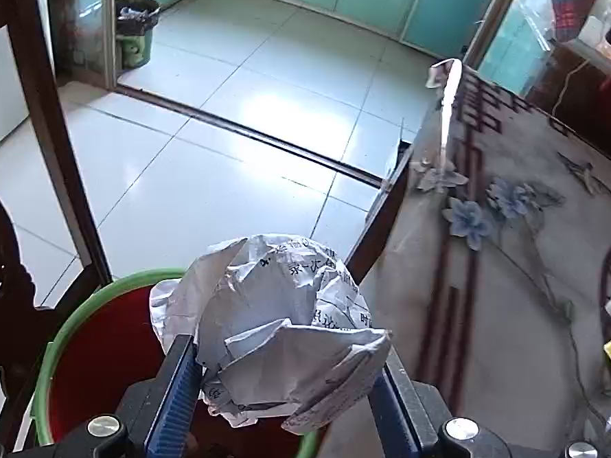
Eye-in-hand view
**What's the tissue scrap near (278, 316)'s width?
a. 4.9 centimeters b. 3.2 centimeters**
a.

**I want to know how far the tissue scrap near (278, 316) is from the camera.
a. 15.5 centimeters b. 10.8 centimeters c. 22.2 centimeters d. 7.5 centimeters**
b.

